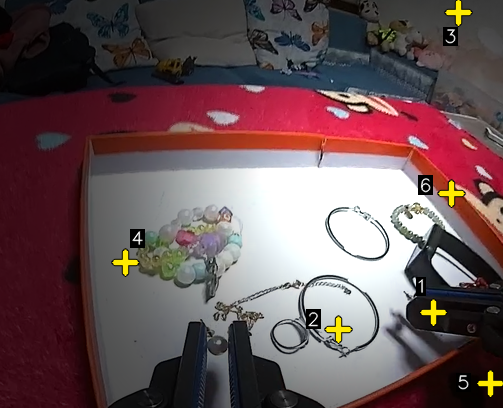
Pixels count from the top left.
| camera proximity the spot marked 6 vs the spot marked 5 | The spot marked 5 |
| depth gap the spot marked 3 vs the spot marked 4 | 1519 mm |
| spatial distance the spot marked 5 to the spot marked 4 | 235 mm |
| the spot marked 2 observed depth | 167 mm |
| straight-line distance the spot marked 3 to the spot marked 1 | 2385 mm |
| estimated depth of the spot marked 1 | 152 mm |
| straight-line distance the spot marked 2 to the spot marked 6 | 195 mm |
